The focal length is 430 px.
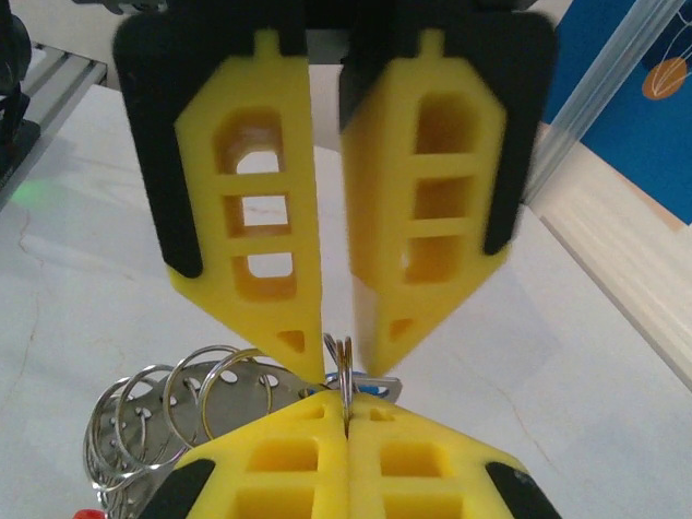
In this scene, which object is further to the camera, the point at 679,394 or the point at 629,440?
the point at 679,394

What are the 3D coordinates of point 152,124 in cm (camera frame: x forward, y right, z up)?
(6.2, -2.8, 2.0)

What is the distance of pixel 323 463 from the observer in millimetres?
64

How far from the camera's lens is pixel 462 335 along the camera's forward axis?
0.413m

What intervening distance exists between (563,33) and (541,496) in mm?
771

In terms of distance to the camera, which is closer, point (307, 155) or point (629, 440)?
point (307, 155)

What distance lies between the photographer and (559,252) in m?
0.666

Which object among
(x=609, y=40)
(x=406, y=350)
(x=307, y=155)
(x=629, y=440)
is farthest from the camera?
(x=609, y=40)

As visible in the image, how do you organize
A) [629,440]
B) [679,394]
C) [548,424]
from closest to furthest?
[548,424] < [629,440] < [679,394]

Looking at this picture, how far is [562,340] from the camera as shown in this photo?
1.564 ft

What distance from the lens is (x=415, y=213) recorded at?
80mm

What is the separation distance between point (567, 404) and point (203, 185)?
42.3cm

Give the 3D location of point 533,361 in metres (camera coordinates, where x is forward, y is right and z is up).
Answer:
(0.425, 0.186, -0.101)

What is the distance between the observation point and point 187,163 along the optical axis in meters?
0.065

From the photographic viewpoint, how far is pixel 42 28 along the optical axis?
0.528m

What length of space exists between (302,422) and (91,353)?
0.235 m

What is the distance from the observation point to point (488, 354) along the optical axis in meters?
0.407

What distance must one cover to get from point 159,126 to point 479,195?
0.052 metres

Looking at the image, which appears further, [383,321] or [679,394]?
[679,394]

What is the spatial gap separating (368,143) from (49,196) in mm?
360

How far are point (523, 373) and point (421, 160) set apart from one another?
0.390 m

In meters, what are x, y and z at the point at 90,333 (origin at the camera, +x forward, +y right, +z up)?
(0.267, -0.161, -0.047)

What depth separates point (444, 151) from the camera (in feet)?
0.250
